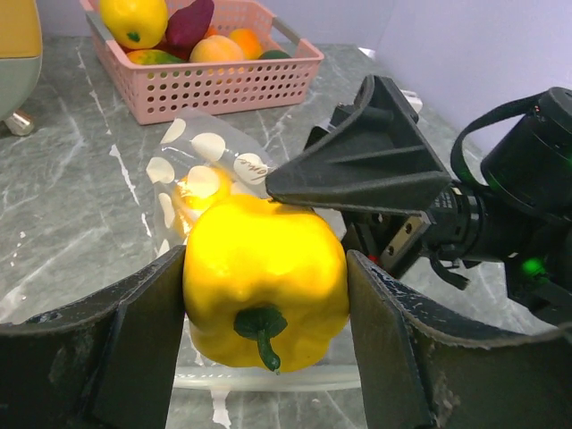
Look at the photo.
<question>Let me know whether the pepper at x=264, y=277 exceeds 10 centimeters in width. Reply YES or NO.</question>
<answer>NO.</answer>
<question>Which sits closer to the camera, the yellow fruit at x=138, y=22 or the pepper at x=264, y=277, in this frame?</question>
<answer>The pepper is nearer.</answer>
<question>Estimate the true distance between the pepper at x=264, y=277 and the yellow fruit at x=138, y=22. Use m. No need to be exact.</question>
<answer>The distance is about 0.42 meters.</answer>
